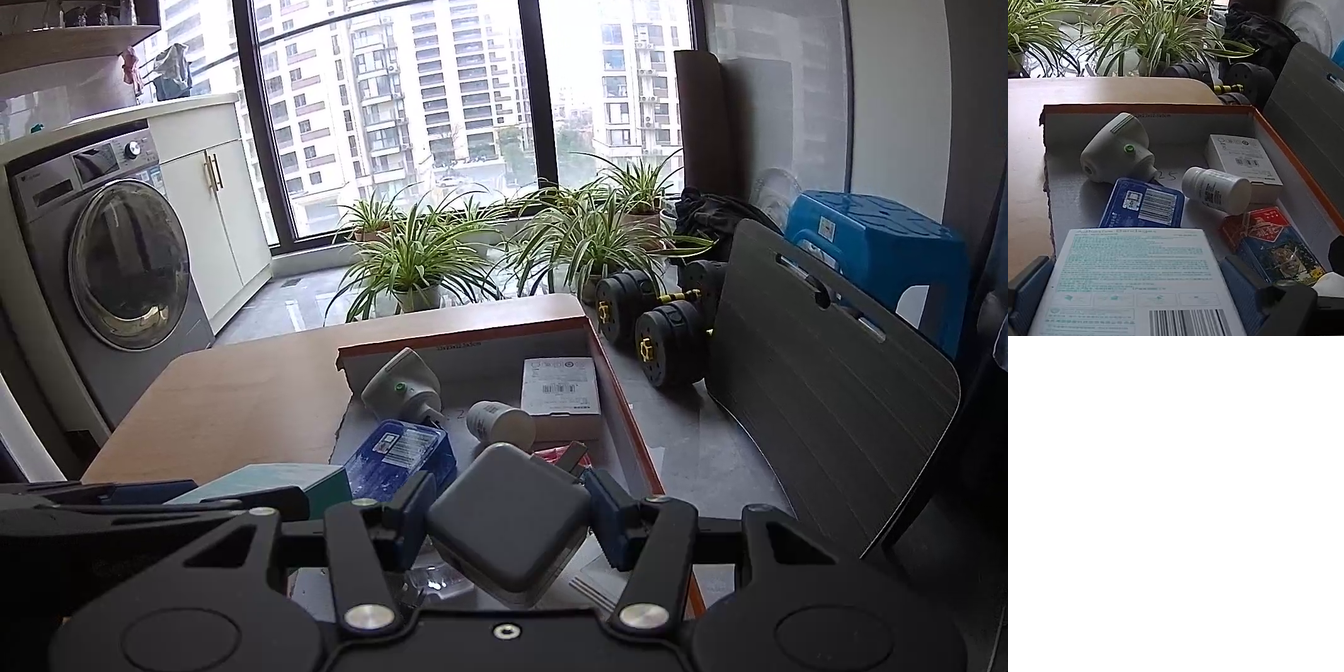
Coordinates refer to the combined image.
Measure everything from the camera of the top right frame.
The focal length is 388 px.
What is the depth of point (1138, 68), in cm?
122.6
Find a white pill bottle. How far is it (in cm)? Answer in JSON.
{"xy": [1217, 187], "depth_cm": 31.2}
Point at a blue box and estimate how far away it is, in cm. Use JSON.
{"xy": [1142, 203], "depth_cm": 29.4}
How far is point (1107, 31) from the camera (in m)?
1.176
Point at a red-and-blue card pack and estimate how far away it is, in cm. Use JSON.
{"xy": [1274, 244], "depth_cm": 29.7}
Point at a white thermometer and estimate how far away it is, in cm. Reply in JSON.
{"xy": [1114, 149], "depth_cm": 32.6}
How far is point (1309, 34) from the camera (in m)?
1.428
